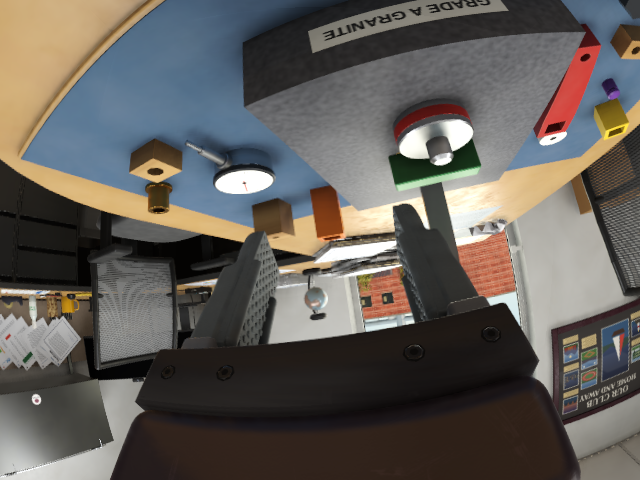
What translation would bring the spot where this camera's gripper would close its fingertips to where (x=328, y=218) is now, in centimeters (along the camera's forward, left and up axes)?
(19.7, -0.3, 2.6)

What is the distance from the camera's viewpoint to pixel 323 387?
0.06 m

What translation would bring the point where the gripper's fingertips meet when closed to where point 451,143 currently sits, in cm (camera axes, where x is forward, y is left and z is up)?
(-0.4, -6.7, 5.5)

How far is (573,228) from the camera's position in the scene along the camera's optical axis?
137.7cm

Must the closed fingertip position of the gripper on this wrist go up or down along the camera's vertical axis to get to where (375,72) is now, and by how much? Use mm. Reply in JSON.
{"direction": "up", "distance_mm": 69}

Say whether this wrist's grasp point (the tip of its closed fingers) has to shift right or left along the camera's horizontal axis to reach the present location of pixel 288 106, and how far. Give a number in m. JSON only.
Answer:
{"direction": "left", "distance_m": 0.021}

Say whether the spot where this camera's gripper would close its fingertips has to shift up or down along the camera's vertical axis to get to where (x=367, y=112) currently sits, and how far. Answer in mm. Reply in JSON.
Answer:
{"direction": "up", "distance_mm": 64}

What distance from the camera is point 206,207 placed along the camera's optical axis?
36.2cm

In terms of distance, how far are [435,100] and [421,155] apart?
4.0 centimetres

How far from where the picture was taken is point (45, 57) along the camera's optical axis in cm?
9.0

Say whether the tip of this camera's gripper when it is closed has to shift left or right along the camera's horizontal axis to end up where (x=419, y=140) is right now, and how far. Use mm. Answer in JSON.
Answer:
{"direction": "right", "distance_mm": 45}

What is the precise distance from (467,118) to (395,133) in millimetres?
40

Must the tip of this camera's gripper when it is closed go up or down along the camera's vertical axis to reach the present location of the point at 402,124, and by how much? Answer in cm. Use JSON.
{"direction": "up", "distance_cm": 5.9}

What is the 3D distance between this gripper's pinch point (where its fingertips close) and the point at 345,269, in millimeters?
1075

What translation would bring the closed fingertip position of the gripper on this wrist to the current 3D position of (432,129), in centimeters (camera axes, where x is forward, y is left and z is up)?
(-2.1, -4.9, 5.5)

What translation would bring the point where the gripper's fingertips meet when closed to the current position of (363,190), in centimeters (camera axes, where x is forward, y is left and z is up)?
(10.2, -3.2, 4.4)

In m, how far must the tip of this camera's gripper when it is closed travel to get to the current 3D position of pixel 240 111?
0.11

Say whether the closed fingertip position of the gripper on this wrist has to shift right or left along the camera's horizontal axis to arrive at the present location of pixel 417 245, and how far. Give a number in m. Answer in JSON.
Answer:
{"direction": "right", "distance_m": 0.030}

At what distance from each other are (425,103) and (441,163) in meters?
0.03

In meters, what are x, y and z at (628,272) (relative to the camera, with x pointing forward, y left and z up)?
(0.498, -0.855, -0.090)
